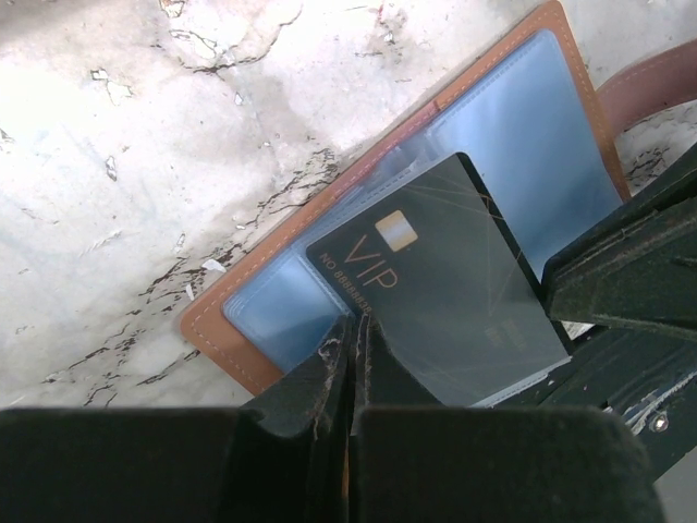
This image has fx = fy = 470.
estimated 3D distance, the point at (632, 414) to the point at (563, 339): 0.12 metres
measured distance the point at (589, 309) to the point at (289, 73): 0.11 metres
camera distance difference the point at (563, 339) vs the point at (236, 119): 0.03 metres
